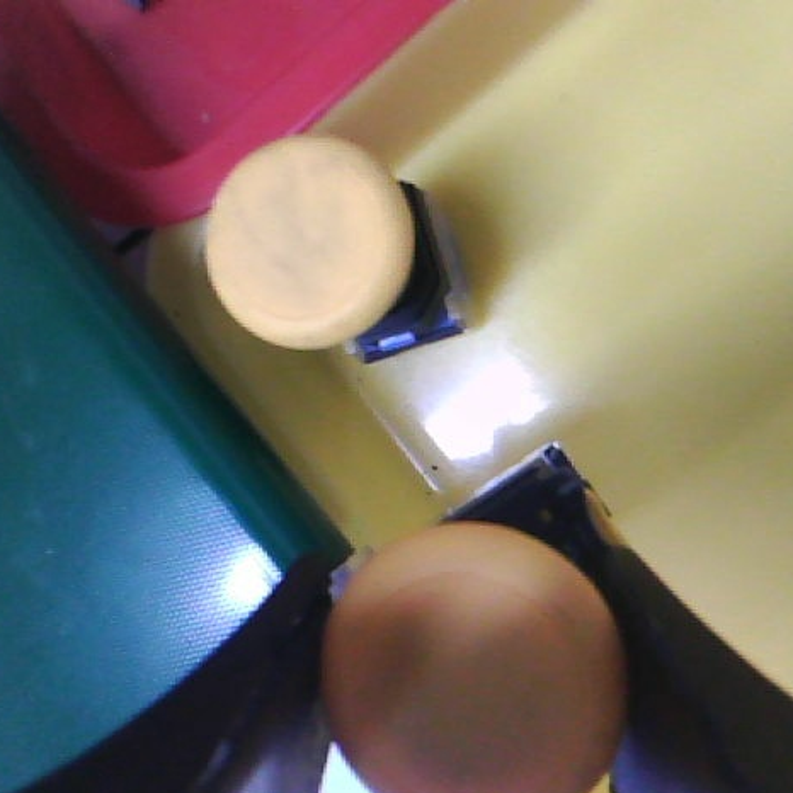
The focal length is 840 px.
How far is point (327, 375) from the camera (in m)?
0.225
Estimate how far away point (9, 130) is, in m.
0.179
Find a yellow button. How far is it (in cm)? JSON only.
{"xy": [308, 239], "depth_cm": 15.0}
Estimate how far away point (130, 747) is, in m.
0.071
